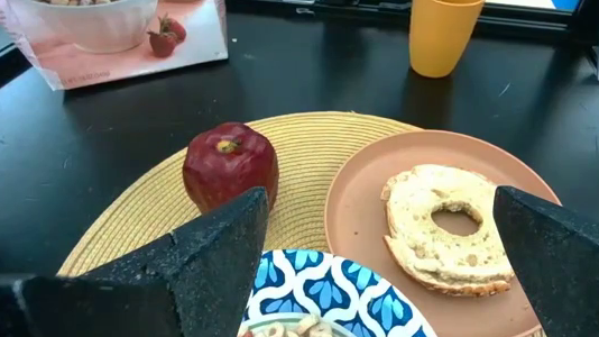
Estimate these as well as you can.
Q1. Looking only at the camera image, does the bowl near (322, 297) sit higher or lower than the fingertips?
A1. lower

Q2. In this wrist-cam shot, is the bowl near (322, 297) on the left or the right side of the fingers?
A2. left

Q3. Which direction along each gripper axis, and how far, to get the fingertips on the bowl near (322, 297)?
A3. left by 2.7 cm, down by 11.2 cm and forward by 8.0 cm

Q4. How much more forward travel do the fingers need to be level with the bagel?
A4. roughly 14.6 cm

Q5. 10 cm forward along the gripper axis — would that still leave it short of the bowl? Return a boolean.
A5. false

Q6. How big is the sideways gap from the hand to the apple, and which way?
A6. left by 8.7 cm

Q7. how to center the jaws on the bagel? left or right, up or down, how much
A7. right by 6.7 cm and down by 10.6 cm

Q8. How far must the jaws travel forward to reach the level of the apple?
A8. roughly 11.8 cm

